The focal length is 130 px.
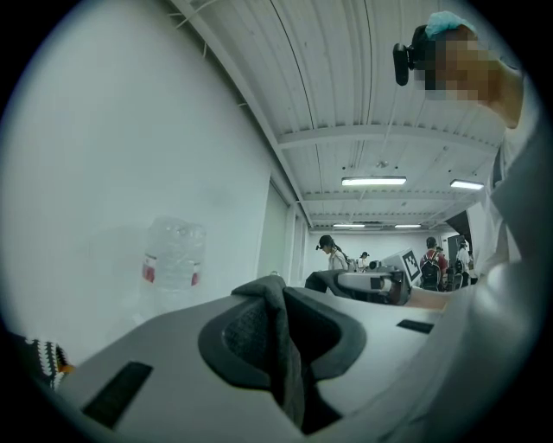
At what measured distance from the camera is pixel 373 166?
1978 mm

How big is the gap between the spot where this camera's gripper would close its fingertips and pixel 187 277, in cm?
51.0

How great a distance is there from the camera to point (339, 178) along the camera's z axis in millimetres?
2578

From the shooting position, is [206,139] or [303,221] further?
[303,221]

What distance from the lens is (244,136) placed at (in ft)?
4.193

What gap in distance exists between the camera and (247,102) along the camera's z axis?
1108 mm

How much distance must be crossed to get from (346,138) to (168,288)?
2.085m

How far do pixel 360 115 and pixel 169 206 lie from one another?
2151 millimetres

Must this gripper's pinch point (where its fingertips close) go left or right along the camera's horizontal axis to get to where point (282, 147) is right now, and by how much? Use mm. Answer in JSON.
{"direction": "right", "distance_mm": 108}

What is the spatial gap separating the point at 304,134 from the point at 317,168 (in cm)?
92.7

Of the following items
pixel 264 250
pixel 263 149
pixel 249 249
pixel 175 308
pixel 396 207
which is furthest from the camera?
pixel 396 207

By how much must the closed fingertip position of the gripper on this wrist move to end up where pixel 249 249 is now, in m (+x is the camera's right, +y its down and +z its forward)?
(-0.280, 0.259, 1.243)

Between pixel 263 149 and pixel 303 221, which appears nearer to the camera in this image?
pixel 263 149

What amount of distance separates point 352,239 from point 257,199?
15.366 ft

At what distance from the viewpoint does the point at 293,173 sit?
104.95 inches

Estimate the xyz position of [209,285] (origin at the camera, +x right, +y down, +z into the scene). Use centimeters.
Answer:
(-47.0, 47.4, 82.4)

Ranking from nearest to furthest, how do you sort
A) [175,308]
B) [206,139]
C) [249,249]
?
1. [175,308]
2. [206,139]
3. [249,249]

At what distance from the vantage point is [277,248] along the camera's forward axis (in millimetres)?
2581

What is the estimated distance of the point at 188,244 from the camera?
0.473 meters

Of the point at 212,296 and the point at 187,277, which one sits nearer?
the point at 187,277

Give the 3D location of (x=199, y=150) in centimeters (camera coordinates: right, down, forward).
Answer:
(-52.3, -47.9, 76.6)

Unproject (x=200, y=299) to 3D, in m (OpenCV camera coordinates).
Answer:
(-0.502, 0.541, 0.736)

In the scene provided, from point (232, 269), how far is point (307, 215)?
3608 mm

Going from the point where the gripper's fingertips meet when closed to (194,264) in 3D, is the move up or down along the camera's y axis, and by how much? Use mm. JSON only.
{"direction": "down", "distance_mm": 130}

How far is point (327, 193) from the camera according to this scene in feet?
10.584

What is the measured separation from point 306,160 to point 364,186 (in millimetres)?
1560

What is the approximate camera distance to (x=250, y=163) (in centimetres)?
139.8
